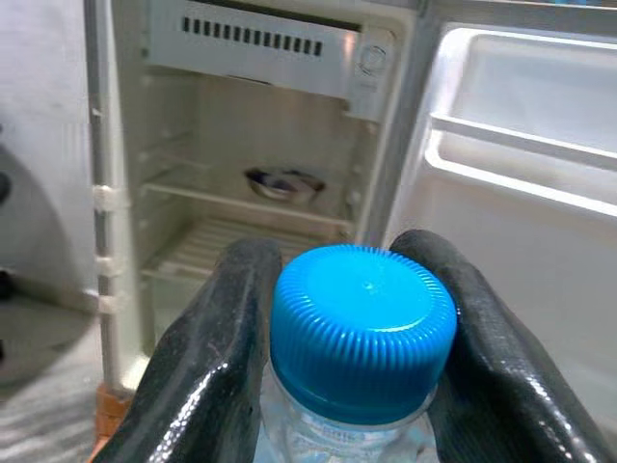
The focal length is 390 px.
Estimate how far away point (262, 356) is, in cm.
6.8
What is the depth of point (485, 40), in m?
0.426
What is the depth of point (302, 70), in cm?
61.4
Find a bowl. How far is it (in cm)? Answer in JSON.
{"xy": [283, 182], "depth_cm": 77.5}
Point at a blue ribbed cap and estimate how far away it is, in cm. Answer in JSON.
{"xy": [364, 333], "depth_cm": 6.0}
